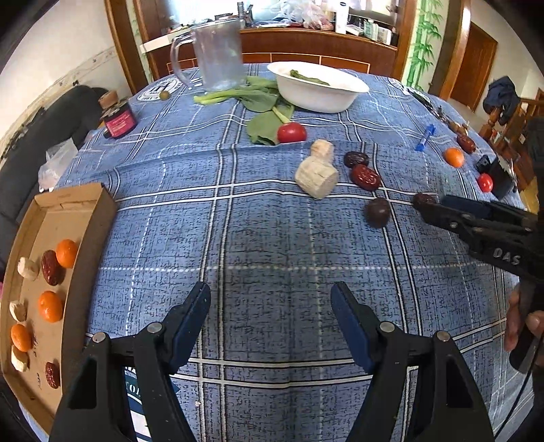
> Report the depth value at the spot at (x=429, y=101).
328 millimetres
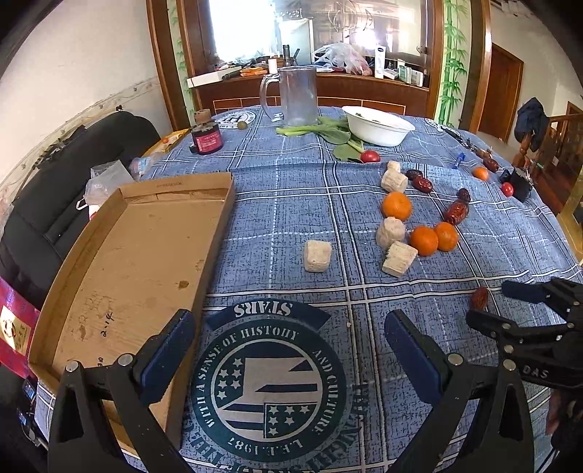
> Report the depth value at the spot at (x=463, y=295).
173 millimetres
